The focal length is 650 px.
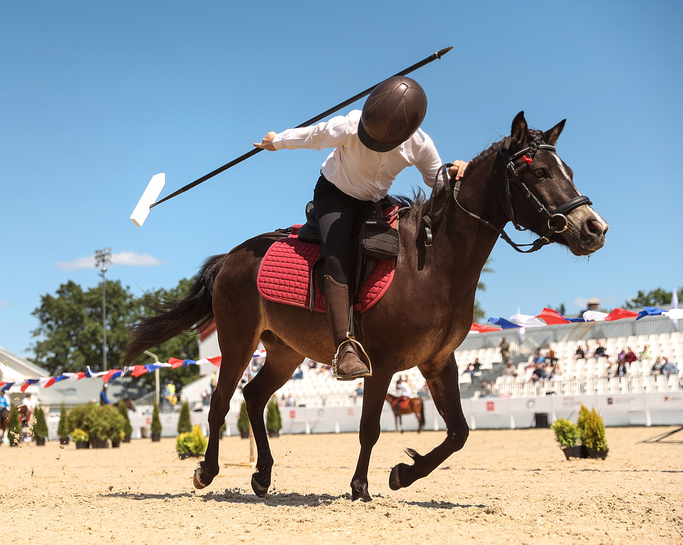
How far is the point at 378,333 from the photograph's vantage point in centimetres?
448

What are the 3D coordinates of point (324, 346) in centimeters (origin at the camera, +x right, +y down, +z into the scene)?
(-13, 56, 493)

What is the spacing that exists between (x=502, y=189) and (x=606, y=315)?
8226 mm

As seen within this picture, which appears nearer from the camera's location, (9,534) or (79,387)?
(9,534)

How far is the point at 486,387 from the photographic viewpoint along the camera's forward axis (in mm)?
23516

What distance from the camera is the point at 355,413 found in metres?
24.0

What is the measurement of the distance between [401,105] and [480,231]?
1020mm

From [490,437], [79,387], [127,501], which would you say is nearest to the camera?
[127,501]

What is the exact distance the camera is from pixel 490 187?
14.6ft

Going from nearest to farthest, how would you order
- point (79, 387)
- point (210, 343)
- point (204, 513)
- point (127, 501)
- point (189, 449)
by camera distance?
point (204, 513)
point (127, 501)
point (189, 449)
point (210, 343)
point (79, 387)

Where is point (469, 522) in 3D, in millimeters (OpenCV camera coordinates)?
(772, 1505, 3887)

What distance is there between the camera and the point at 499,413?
21406 mm

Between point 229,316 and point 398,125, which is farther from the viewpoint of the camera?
point 229,316

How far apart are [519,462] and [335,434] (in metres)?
13.3

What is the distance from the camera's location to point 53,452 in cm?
1784

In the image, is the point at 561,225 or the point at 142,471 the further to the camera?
the point at 142,471

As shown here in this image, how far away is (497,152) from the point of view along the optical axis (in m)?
4.44

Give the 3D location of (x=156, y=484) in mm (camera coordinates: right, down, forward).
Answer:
(-2119, 2432, 7406)

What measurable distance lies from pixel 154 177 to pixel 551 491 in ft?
15.5

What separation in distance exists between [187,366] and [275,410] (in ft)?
147

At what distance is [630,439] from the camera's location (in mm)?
15055

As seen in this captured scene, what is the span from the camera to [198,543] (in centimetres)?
341

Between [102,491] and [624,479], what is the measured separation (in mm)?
5524
